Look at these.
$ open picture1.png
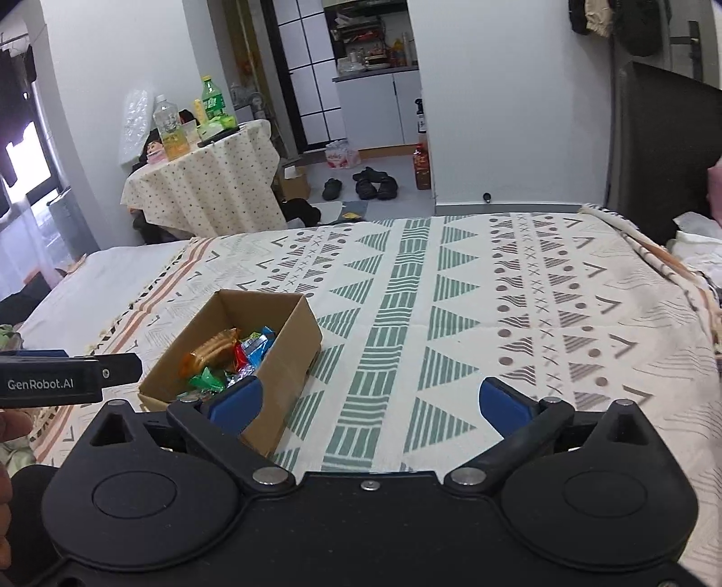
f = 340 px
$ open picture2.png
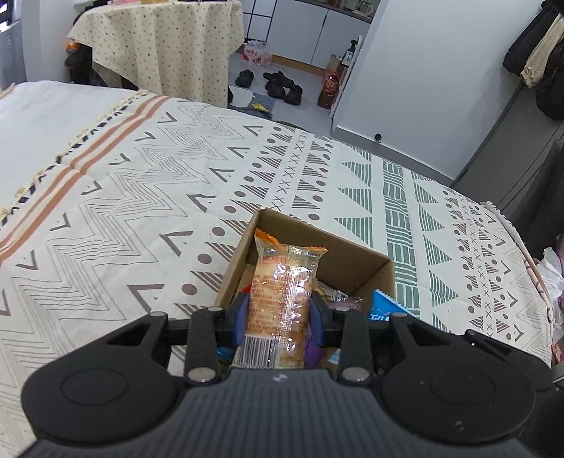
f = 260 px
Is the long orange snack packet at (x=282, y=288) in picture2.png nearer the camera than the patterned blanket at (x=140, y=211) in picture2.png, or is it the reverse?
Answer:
the long orange snack packet
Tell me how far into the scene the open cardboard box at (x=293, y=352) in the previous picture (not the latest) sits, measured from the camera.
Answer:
372 millimetres
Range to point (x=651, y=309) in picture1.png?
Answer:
342 millimetres
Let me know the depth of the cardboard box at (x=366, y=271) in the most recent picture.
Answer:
270 millimetres
